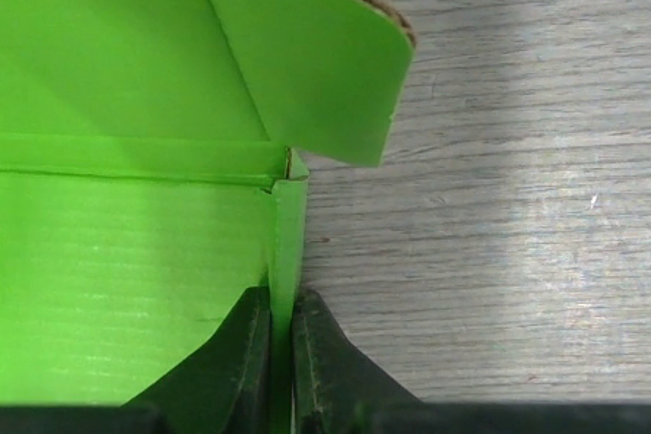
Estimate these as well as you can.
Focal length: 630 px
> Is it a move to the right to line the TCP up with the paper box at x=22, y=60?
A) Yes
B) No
B
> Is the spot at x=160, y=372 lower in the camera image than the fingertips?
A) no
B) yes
B
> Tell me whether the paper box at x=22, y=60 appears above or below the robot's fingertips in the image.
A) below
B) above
B
